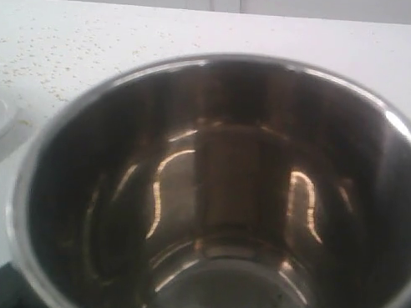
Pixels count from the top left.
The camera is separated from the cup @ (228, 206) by 13 centimetres.
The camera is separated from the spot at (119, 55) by 34 centimetres.
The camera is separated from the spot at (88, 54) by 35 centimetres.
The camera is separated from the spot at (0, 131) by 25 centimetres.
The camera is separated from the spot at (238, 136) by 12 centimetres.
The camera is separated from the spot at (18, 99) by 29 centimetres.
